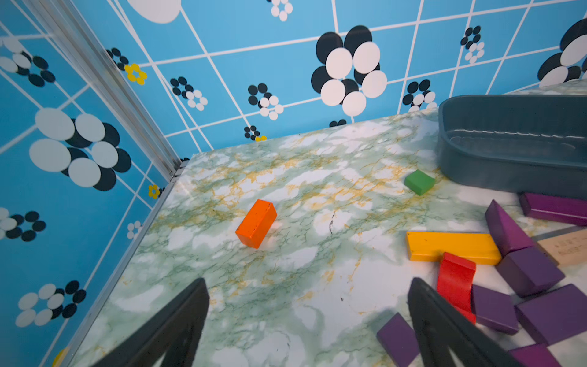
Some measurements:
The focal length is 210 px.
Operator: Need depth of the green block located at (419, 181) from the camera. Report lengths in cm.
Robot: 31.3 centimeters
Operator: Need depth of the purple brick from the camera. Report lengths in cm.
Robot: 19.1 centimeters
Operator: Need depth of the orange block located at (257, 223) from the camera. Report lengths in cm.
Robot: 29.0 centimeters
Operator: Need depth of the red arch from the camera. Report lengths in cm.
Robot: 21.3 centimeters
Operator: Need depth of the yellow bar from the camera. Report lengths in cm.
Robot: 23.9 centimeters
